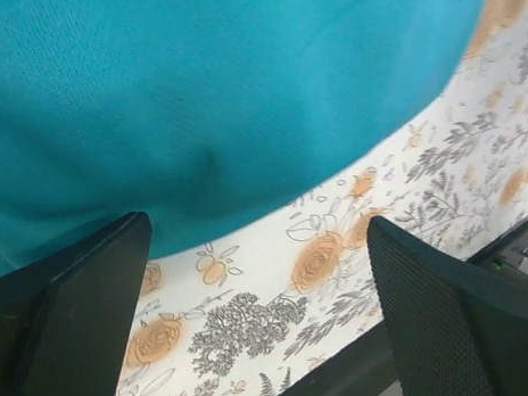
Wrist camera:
Estimate how much forward motion is left before the fingertips draw even with the teal cloth located at (178, 57). Use cm.
2.5 centimetres

does the gripper's pointing line pass within 2 centimetres of the teal cloth located at (178, 57)
Yes or no?
no

